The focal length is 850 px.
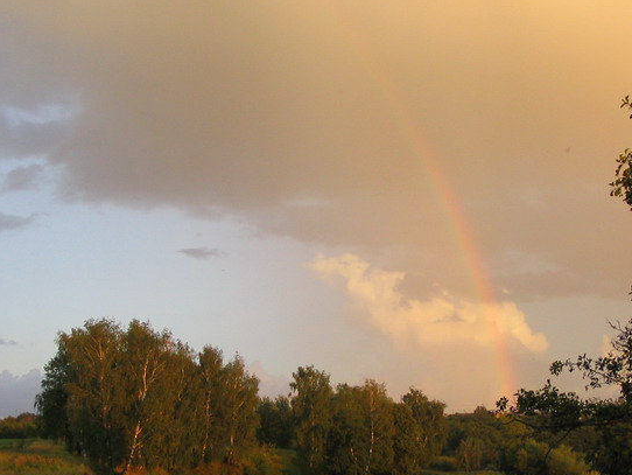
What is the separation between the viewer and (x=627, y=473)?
10.6m

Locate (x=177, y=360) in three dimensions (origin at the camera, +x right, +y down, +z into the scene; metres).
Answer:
(-10.58, 9.40, 65.30)

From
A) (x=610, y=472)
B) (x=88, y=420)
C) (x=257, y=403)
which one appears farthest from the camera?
(x=257, y=403)

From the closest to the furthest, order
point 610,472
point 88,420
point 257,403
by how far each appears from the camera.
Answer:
1. point 610,472
2. point 88,420
3. point 257,403

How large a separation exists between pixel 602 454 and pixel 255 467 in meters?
68.5

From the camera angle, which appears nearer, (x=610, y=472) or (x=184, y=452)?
(x=610, y=472)

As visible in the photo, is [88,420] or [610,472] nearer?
[610,472]

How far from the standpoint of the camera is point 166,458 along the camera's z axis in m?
61.3

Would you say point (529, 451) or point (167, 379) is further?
point (529, 451)

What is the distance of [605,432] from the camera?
1048cm

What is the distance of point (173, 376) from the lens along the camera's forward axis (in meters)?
62.7

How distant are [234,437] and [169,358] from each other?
40.0 feet

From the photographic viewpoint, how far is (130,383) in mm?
59074

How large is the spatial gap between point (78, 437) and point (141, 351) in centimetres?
732

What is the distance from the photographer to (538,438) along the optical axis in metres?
11.4

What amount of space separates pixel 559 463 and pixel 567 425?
233ft

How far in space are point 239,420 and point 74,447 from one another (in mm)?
14645

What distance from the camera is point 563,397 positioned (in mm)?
10658

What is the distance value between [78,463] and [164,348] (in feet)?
34.1

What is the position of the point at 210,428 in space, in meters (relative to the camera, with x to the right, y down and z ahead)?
(-8.66, 15.72, 69.65)

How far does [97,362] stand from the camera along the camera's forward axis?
5867 cm

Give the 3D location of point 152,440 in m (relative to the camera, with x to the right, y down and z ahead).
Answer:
(-11.34, 14.06, 58.84)

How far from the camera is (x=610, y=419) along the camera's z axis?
10170 mm
